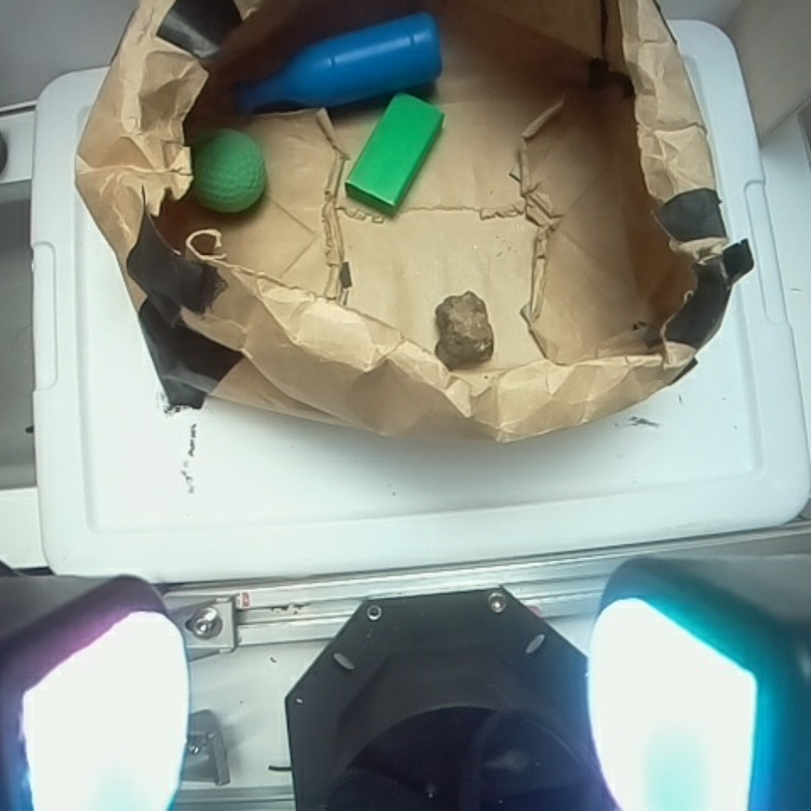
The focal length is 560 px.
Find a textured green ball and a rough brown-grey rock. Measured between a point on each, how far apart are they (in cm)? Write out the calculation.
Textured green ball: pixel (228, 171), depth ≈ 27.6 cm
Rough brown-grey rock: pixel (463, 328), depth ≈ 27.2 cm
Offset in the image plane ≈ 14.2 cm
Depth offset = 27.6 − 27.2 = 0.4 cm
Total distance = √(offset in the image plane² + depth offset²) = √(14.2² + 0.4²) = 14.2 cm
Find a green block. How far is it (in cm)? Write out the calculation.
Position in the image: (394, 151)
Opposite edges: (366, 204), (423, 100)
Size in pixels = √((423 − 366)² + (204 − 100)²) = 119 px
Actual size ≈ 6.6 cm
Depth = focal length × actual size / size in pixels = 560 × 6.6 / 119 = 31.1 cm
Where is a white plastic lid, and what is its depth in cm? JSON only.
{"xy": [416, 492], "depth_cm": 28.9}
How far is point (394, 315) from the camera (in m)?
0.301
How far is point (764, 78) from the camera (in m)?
0.286
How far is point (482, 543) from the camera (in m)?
0.286
